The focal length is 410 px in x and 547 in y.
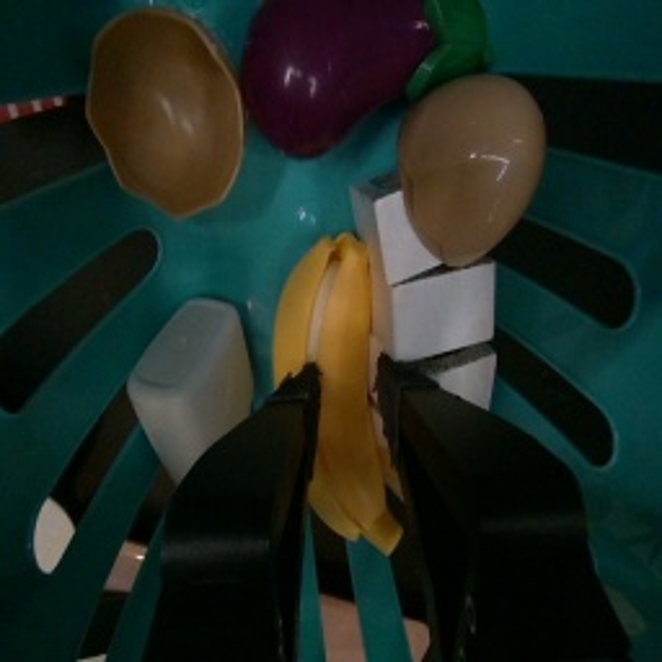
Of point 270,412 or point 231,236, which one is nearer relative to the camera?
point 270,412

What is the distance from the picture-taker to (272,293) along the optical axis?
169 millimetres

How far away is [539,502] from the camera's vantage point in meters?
0.071

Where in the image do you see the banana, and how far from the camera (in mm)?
(337, 376), 146 mm

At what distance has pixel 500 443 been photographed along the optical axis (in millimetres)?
85

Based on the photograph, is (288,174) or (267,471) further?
(288,174)

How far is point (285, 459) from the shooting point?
86 millimetres

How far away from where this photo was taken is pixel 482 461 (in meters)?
0.080

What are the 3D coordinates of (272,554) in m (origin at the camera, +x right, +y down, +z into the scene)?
(-0.010, 0.029, 0.071)

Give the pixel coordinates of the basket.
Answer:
(104,324)

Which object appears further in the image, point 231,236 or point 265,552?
point 231,236

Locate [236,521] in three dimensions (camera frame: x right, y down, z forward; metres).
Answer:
(-0.017, 0.025, 0.072)

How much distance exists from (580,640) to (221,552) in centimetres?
5.9

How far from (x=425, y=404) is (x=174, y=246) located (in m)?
0.108

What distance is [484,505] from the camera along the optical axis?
72 mm

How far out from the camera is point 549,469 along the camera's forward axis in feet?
0.249

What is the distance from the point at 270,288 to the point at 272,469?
93 mm

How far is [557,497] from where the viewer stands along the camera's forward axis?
0.072 m

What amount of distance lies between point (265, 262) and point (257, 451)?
0.086 metres
